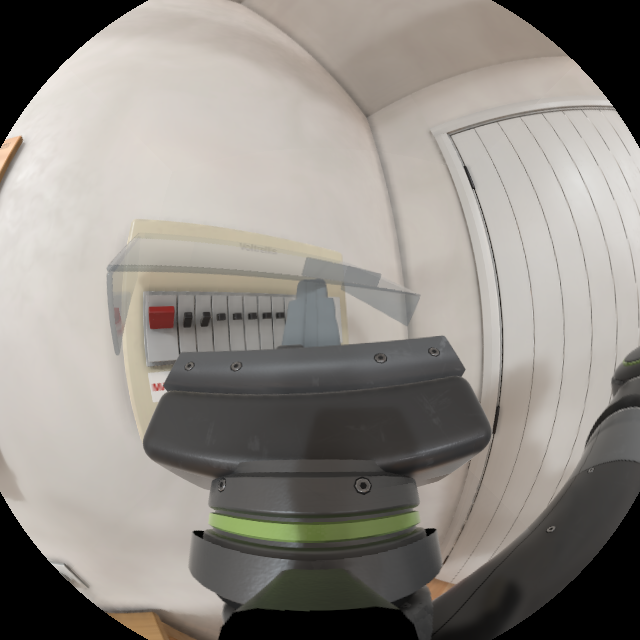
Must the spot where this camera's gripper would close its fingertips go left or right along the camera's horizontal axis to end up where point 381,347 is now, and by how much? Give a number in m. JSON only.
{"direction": "right", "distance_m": 0.028}

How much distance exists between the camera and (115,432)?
16.6 cm

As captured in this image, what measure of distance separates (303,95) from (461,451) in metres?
0.858

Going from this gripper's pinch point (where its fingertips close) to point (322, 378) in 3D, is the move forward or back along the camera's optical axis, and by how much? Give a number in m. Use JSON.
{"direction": "back", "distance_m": 0.096}

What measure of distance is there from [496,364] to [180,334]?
68.6cm

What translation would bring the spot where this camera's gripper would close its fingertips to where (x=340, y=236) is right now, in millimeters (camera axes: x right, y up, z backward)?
(53, 172, -318)

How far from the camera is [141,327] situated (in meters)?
0.161

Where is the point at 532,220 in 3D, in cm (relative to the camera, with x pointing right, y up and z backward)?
(58.3, 27.3, -35.1)

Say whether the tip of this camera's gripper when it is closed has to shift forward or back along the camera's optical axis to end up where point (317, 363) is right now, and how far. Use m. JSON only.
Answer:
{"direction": "back", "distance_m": 0.090}

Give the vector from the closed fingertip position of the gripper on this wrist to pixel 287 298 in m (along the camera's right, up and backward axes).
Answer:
(-0.035, 0.005, -0.105)

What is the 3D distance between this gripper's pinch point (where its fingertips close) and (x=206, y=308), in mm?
115

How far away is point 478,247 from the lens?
1.575 feet

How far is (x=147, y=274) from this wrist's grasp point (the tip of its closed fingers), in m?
0.167

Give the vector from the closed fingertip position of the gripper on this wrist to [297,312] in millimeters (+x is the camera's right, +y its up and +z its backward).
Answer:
(-7, -18, 42)

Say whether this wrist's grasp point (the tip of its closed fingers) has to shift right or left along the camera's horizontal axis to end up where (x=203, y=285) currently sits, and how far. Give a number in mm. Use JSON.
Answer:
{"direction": "left", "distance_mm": 119}

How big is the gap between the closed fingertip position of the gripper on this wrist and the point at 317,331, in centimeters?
6.3

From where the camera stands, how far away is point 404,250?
672 millimetres

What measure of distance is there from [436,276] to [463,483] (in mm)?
713

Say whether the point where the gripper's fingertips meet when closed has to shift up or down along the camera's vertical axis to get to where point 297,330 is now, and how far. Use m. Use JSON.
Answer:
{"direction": "down", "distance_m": 0.027}

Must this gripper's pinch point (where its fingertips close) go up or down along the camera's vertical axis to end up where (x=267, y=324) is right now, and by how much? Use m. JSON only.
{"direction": "down", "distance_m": 0.027}
